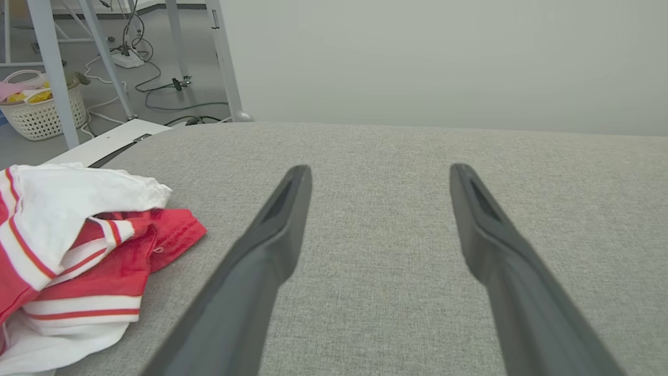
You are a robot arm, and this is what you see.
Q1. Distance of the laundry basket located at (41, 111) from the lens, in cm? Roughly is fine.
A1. roughly 116 centimeters

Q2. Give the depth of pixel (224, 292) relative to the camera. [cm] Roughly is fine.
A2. roughly 7 centimeters

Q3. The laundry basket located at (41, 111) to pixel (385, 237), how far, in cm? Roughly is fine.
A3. roughly 135 centimeters

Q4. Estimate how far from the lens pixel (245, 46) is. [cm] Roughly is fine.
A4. roughly 66 centimeters

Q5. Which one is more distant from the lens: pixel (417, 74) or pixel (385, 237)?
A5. pixel (417, 74)

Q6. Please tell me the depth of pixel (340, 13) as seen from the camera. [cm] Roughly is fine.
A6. roughly 58 centimeters

